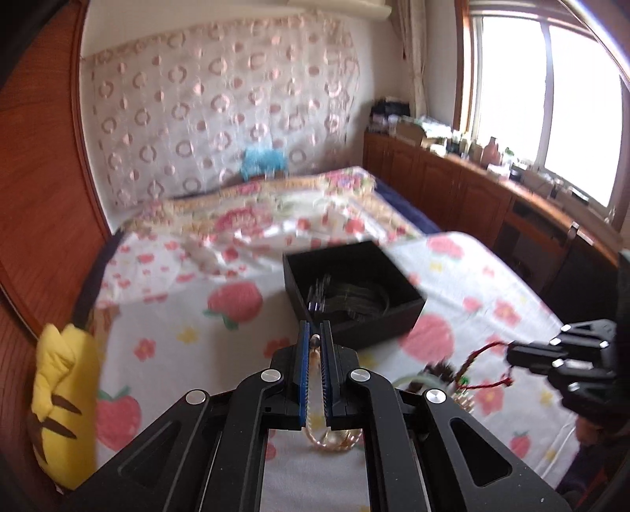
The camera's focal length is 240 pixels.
camera distance: pixel (195, 214) less than pixel (446, 119)?
yes
camera distance: pixel (243, 110) less than pixel (352, 289)?
no
camera distance: pixel (113, 251) less than pixel (417, 414)?
no
Length of the straight line joining pixel (352, 289) and pixel (113, 251) (centimetres)? No need to be exact.
roughly 101 cm
